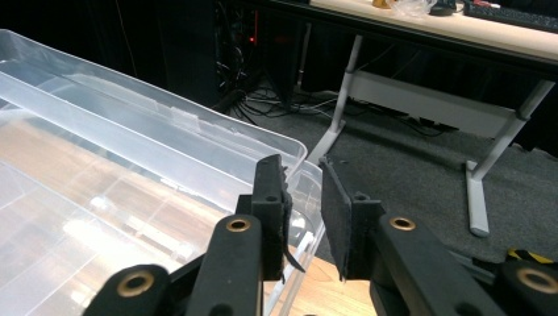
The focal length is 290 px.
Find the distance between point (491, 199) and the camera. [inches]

The camera is 52.3 in from point (491, 199).

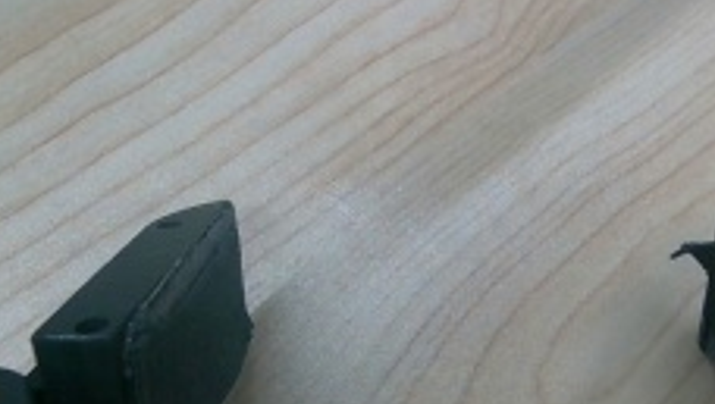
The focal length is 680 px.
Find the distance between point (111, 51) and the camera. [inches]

The camera is 5.5 in from point (111, 51).

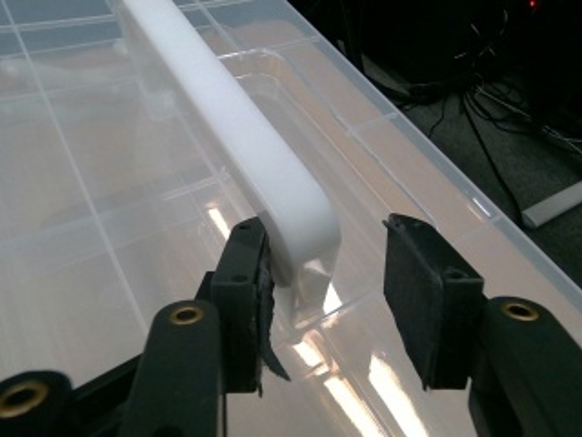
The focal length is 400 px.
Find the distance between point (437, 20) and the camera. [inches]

The camera is 53.5 in from point (437, 20).

